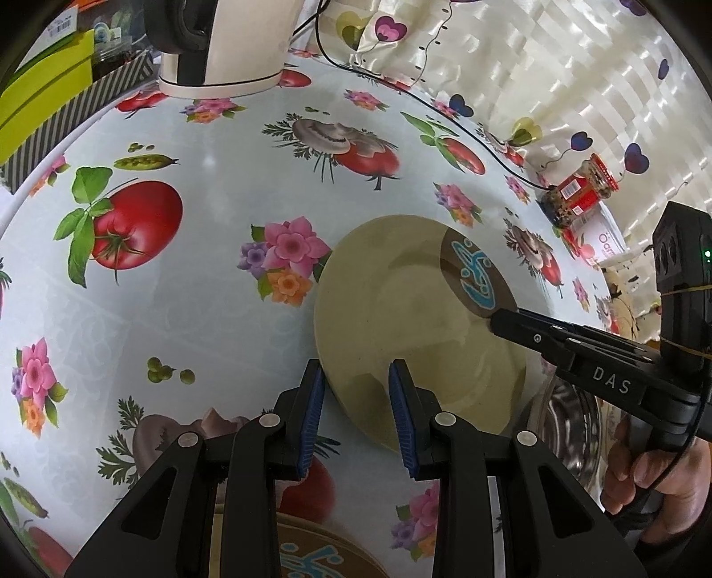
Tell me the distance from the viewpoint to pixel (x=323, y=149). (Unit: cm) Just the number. 19.6
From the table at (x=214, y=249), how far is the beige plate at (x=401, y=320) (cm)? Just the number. 11.1
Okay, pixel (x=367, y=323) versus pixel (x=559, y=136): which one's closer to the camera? pixel (x=367, y=323)
